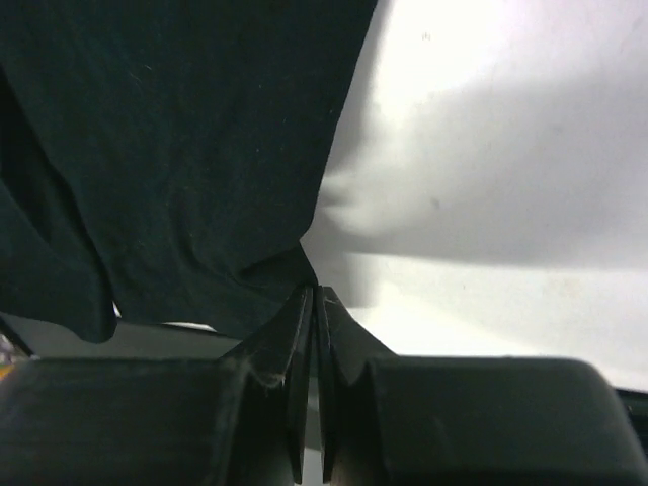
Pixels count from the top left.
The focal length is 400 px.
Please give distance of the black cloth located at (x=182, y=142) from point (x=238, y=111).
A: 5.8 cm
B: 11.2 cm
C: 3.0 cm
C
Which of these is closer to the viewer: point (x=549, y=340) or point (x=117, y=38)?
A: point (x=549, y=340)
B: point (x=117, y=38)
B
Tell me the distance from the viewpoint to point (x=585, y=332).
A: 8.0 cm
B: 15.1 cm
B
